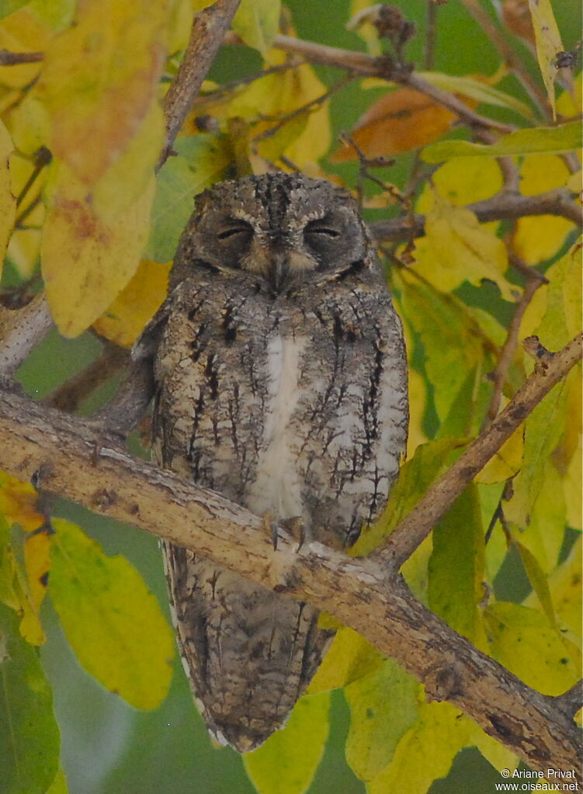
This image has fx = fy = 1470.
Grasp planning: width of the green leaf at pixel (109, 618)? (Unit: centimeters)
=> 3 centimeters
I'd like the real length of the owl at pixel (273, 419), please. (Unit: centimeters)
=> 19 centimeters
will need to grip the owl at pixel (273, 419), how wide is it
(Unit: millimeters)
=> 85 millimeters
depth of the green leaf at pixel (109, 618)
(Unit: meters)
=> 0.47 meters
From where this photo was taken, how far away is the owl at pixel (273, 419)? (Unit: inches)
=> 19 inches
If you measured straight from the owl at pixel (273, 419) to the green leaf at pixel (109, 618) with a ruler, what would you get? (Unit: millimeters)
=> 83 millimeters
